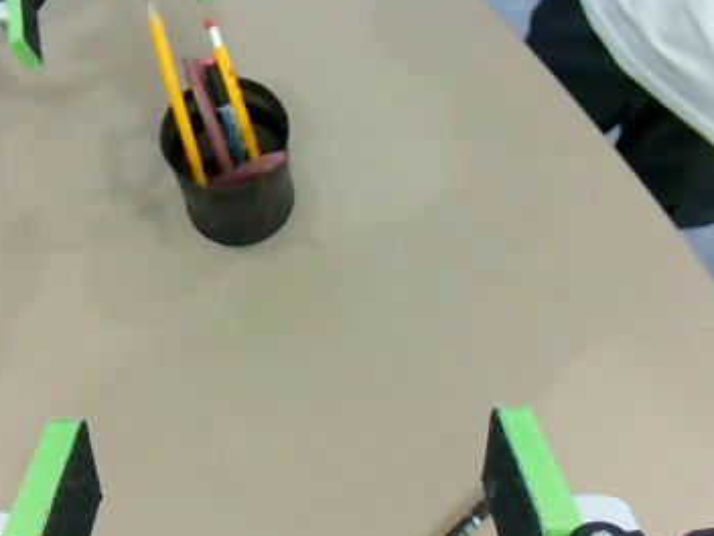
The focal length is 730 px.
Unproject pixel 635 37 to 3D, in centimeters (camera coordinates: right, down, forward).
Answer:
(29.3, -23.2, 70.2)

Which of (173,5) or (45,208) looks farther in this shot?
(173,5)

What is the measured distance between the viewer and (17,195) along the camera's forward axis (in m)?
0.537

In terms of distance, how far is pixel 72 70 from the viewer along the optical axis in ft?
1.898

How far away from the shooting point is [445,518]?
0.474 meters

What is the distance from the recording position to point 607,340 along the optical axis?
1.703 ft

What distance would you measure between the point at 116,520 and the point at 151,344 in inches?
5.00

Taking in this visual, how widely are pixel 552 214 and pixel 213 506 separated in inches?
12.80

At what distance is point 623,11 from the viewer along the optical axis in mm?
695

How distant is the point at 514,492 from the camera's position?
0.387 feet

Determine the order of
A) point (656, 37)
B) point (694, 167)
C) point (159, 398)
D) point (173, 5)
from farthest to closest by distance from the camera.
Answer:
point (694, 167) → point (656, 37) → point (173, 5) → point (159, 398)

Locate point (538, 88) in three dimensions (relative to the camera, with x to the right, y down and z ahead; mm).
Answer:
(153, -147, 588)

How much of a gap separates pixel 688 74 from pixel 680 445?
0.375 metres

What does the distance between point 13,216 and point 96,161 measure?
0.261 ft

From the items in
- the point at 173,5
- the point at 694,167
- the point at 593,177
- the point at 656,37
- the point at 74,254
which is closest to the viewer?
the point at 74,254

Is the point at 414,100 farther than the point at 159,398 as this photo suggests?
Yes

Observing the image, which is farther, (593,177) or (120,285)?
(593,177)

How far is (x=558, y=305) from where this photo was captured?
0.526 meters

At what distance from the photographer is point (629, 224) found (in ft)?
1.806

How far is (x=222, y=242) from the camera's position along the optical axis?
52.6cm

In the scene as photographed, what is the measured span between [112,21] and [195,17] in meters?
0.075

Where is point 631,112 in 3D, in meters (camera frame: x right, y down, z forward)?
(0.339, -0.184, 0.846)

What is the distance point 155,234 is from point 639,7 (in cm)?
51.5
